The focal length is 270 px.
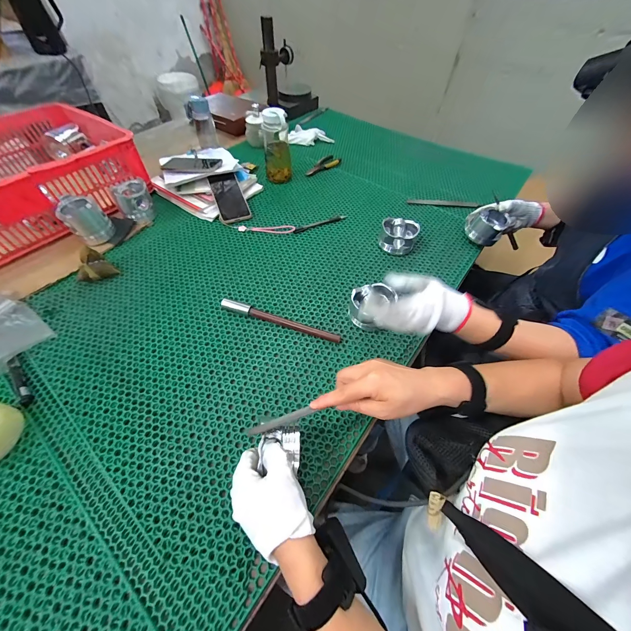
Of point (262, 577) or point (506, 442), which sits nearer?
point (506, 442)

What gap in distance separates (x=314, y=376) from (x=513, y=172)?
97.3 cm

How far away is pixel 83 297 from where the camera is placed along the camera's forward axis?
561 millimetres

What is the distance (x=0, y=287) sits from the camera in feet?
1.818

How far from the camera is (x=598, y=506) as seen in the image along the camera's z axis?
0.553ft

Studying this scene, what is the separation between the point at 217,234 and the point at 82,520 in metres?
0.578

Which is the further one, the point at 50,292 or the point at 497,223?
the point at 497,223

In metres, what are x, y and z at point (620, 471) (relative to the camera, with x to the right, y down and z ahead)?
(0.195, 0.099, 0.171)

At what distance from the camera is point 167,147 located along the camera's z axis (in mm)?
1046

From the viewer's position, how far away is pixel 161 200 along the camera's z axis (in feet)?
2.488

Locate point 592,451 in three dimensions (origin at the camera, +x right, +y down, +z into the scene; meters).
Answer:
(0.198, 0.097, 0.191)

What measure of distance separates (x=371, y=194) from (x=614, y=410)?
0.738 meters

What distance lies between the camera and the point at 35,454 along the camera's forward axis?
39.2 cm

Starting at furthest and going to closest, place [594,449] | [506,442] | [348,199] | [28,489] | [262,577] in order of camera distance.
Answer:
[348,199]
[28,489]
[262,577]
[506,442]
[594,449]

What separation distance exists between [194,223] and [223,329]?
1.176 feet

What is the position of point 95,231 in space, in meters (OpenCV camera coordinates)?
(-0.517, -0.198, 0.631)

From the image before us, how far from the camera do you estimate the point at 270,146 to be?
774 mm

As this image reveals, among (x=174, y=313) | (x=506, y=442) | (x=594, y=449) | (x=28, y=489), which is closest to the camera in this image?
(x=594, y=449)

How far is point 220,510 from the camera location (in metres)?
0.351

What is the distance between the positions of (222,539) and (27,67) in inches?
89.55

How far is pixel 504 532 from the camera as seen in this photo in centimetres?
20.7

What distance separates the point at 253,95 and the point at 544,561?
296.9 cm

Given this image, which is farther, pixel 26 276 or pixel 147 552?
pixel 26 276
